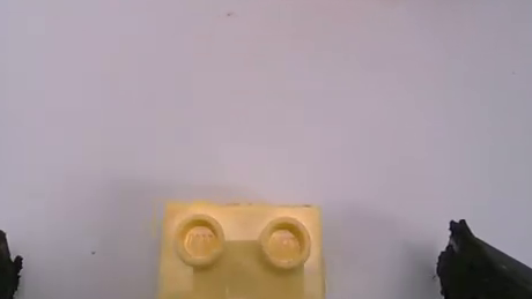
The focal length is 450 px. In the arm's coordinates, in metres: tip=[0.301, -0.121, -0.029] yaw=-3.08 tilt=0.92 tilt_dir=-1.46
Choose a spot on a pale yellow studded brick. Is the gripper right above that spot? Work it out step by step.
Pale yellow studded brick: at (241, 298)
Going straight down, the gripper lands at: (223, 257)
Offset right in the image ≈ 0.004 m
Offset up in the image ≈ -0.008 m
Image right, in the arm's axes = (cos(yaw), sin(yaw)) = (cos(-3.08), sin(-3.08)) = (-0.998, -0.062)
Image up, in the arm's axes = (-sin(yaw), cos(yaw)) = (0.062, -0.998)
Move = offset right * image right + offset up * image up = 0.004 * (-0.998, -0.062) + (-0.008) * (0.062, -0.998) = (-0.004, 0.008) m
Goal = tip + move = (0.301, -0.121) + (-0.004, 0.008) = (0.297, -0.113) m
Length of the move = sqrt((-0.004)^2 + 0.008^2) = 0.009 m
Lined up (within 0.02 m)? 0.009 < 0.02, so yes
